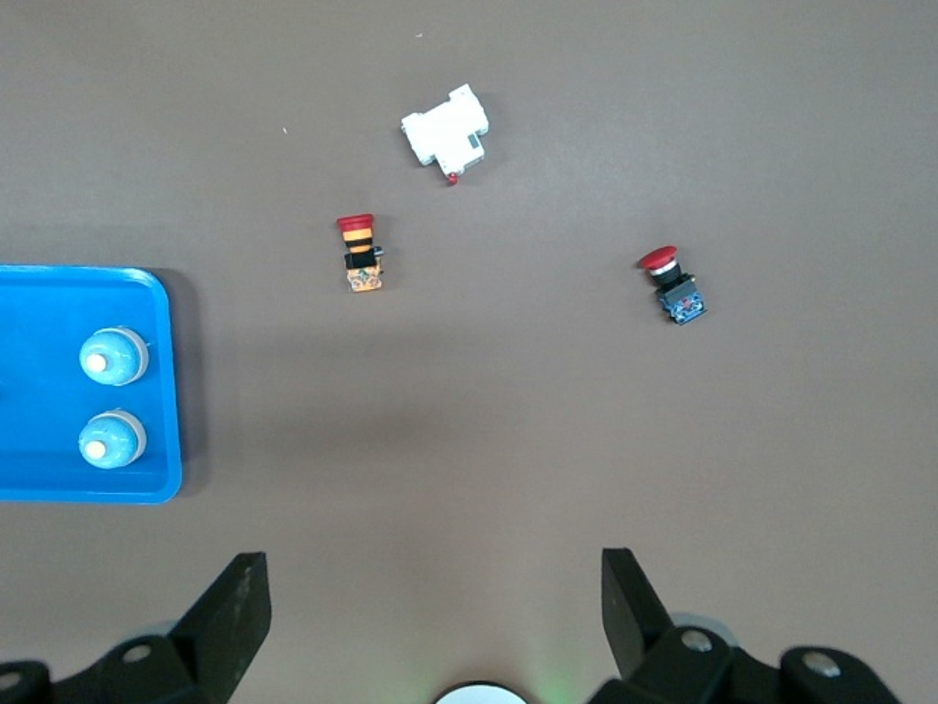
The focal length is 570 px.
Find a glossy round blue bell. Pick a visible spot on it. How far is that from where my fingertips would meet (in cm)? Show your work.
Where the fingertips would meet: pixel (435, 560), depth ~ 16.4 cm
Glossy round blue bell: pixel (115, 358), depth ~ 58.8 cm
Ahead = object depth - fingertip depth = 58.8 - 16.4 = 42.4 cm
Right of the fingertips ~ -36.3 cm
Down from the fingertips ~ -5.5 cm
Distance = sqrt(ahead**2 + right**2 + down**2) = sqrt(42.4**2 + (-36.3)**2 + (-5.5)**2) = 56.1 cm
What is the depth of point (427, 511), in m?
0.661
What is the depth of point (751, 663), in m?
0.106
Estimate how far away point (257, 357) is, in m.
0.629
